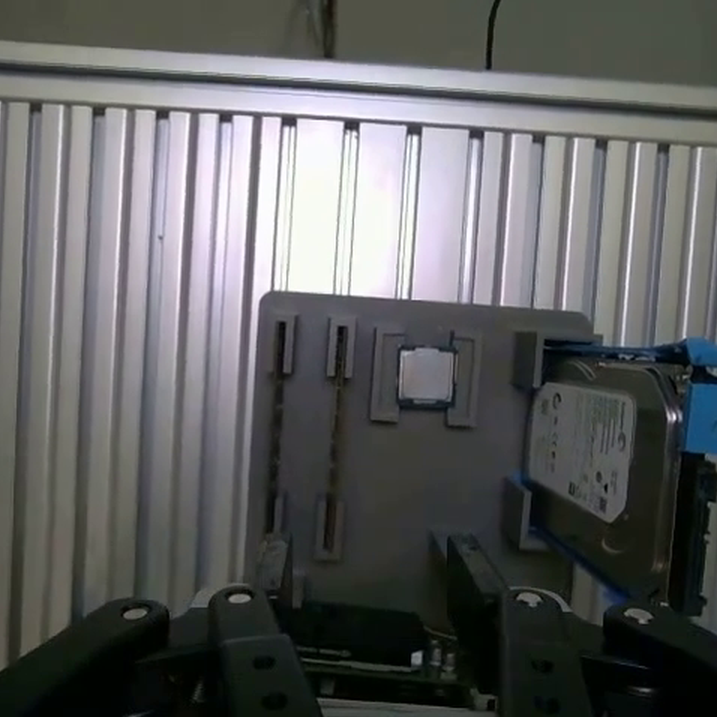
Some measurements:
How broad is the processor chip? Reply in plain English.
About 3 centimeters across.

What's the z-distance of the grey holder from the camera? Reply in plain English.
Approximately 37 centimeters.

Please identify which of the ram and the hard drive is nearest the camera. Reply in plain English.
I'd say the hard drive.

